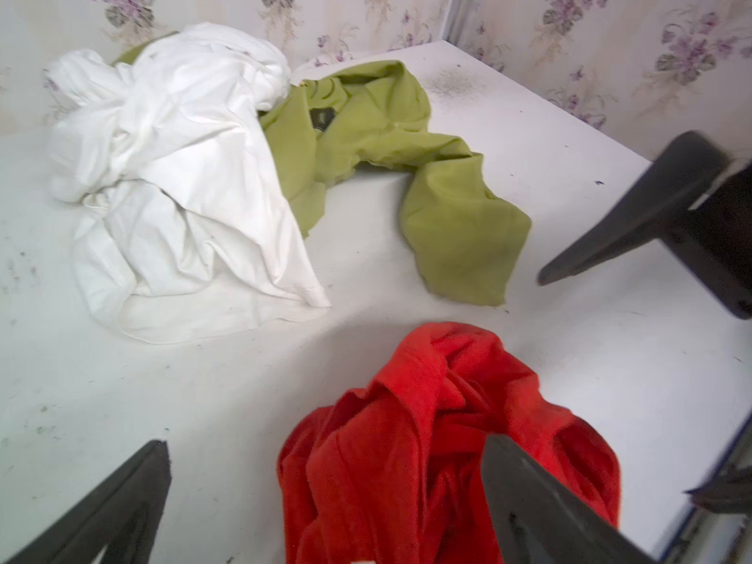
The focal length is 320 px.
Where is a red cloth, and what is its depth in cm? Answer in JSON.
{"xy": [377, 464], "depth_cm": 15.3}
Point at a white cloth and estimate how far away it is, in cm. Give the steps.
Position in the image: (192, 260)
Edges: (154, 41), (206, 336)
Apparent span = √((206 − 154)² + (336 − 41)²) = 300 px
Physical span ≈ 28.0 cm
Depth = focal length × physical span ÷ apparent span = 320 × 28.0 ÷ 300 = 29.9 cm
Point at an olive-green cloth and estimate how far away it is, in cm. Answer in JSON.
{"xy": [464, 229], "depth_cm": 32.6}
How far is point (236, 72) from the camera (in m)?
0.344
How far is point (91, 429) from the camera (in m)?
0.245
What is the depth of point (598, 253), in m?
0.158
